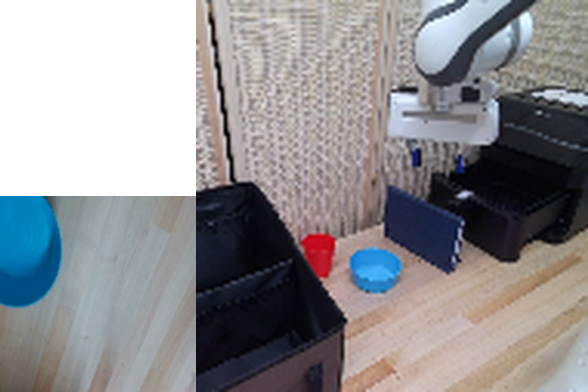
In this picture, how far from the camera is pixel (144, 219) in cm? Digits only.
33.6

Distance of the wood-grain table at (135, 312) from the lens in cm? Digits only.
39.4

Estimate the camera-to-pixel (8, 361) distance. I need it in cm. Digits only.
39.7

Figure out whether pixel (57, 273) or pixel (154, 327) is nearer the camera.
pixel (57, 273)

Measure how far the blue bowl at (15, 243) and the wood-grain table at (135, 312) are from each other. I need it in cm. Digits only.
20.7

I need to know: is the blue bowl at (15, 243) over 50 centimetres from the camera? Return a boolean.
False

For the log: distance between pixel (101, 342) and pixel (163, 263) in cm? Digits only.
14.5

